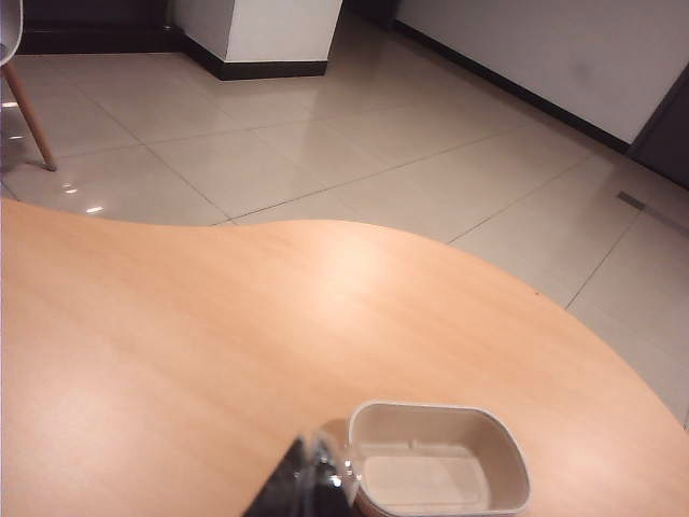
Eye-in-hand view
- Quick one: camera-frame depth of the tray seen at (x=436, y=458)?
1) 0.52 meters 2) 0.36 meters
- 1
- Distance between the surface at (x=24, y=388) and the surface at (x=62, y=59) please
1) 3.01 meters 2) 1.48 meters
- 1
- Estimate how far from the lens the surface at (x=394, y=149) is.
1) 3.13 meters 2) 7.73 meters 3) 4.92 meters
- 1
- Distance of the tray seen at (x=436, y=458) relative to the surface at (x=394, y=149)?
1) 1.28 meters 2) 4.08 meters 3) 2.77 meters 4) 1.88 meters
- 3
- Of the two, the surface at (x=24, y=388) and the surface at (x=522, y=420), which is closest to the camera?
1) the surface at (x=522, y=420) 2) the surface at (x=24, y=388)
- 2
